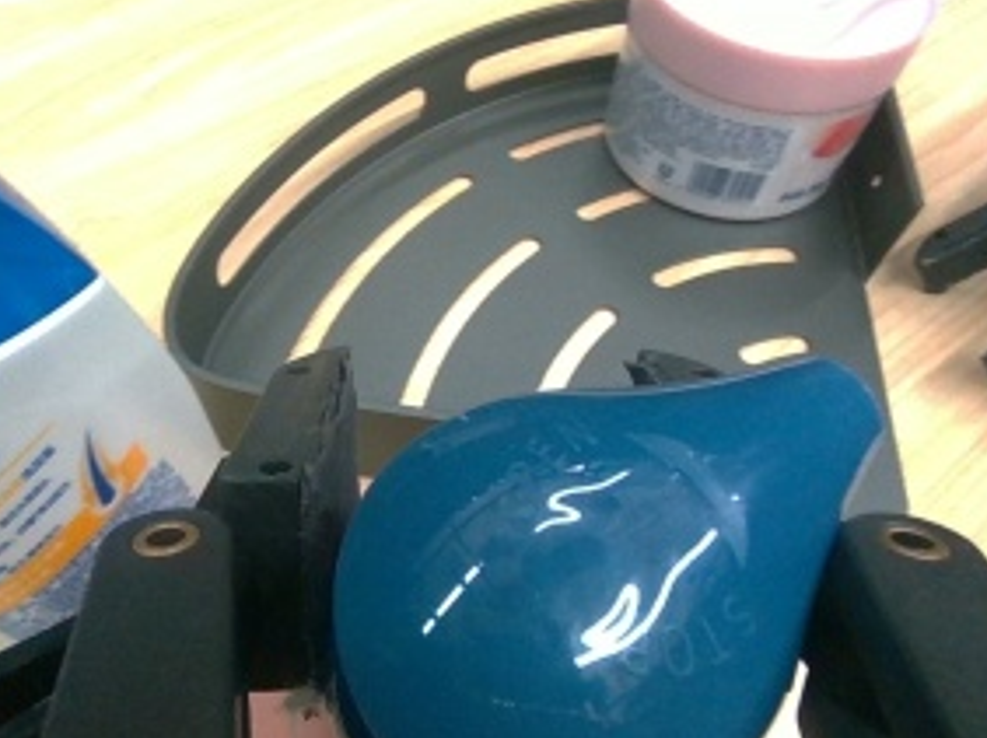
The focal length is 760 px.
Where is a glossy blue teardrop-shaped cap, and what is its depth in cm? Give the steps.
Location: (589, 536)
Opposite edges: (339, 595), (818, 580)
Apparent size = √((818 - 339)² + (595 - 580)²) = 479 px
Physical size ≈ 4.8 cm
Distance = focal length × physical size / apparent size = 760 × 4.8 / 479 = 7.6 cm
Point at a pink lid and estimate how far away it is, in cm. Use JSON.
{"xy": [792, 43], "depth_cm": 23.1}
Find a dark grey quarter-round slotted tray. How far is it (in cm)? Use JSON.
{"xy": [411, 267], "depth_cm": 27.5}
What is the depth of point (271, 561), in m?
0.077
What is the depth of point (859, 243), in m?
0.279
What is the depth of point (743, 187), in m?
0.270
